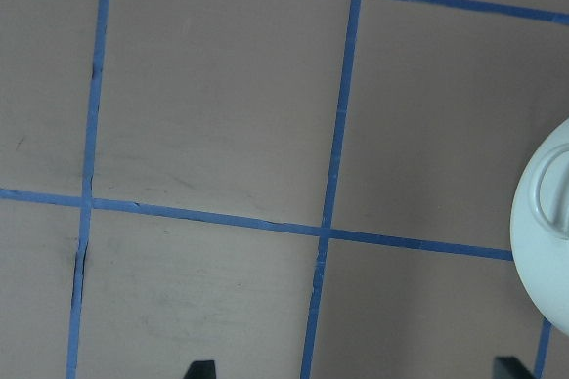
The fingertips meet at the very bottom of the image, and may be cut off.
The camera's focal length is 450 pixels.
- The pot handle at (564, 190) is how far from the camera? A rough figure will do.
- ~352 mm
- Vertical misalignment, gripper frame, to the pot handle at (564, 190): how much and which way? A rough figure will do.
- Up by 49 mm
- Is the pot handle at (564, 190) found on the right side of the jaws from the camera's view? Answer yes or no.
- Yes
